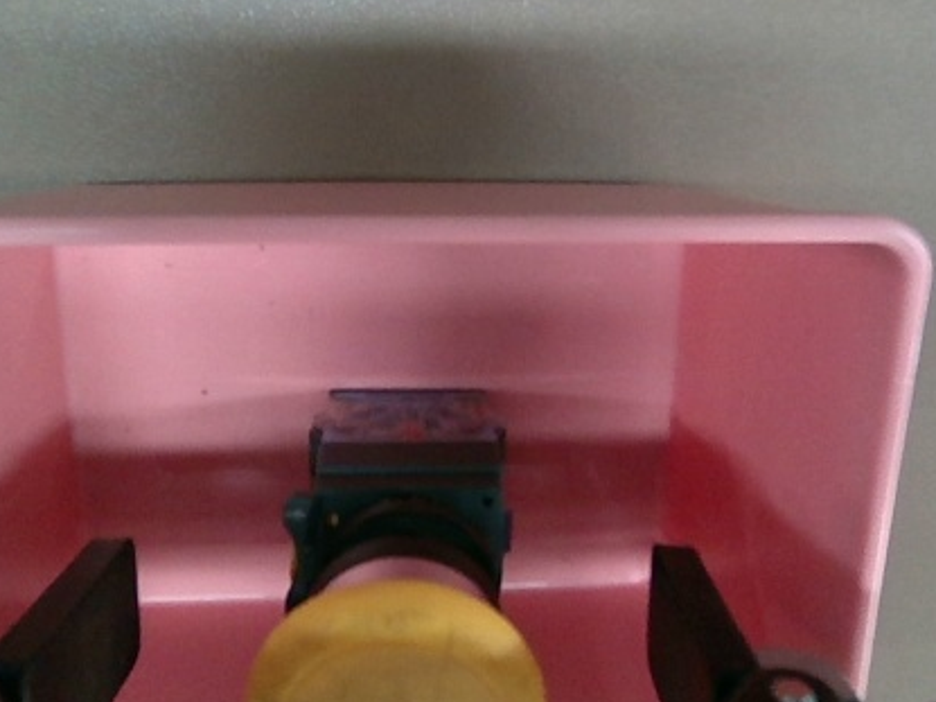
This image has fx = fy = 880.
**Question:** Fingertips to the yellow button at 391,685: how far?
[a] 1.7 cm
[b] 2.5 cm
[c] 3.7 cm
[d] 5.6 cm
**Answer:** [d]

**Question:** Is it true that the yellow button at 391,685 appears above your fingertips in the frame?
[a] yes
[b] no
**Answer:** [b]

